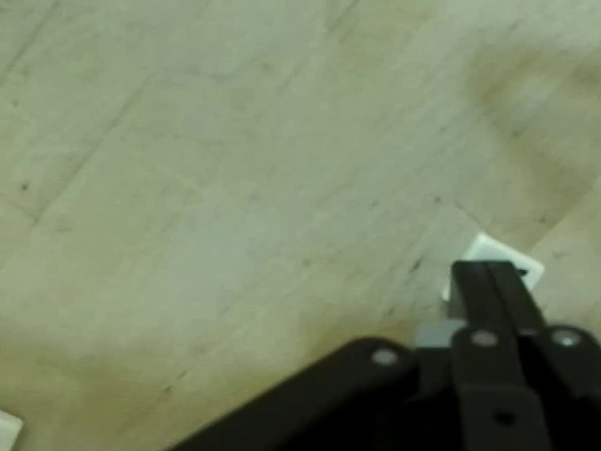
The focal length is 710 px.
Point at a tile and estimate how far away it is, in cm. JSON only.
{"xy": [510, 255], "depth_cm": 17.3}
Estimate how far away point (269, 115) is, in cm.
15.8
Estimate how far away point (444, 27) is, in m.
0.15
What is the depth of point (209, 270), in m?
0.17
